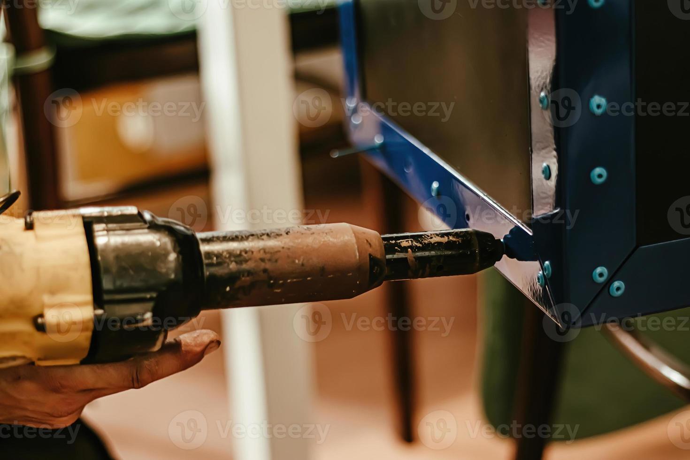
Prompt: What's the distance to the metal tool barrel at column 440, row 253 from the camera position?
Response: Roughly 58.2 cm.

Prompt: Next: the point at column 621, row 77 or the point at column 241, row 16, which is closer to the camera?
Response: The point at column 621, row 77.

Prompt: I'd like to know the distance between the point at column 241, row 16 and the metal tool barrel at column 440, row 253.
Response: Roughly 35.8 cm.

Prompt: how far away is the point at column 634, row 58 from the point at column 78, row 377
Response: Roughly 30.7 cm.

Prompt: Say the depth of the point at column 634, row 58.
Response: Roughly 55.8 cm.

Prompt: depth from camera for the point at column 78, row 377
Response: Roughly 53.4 cm.

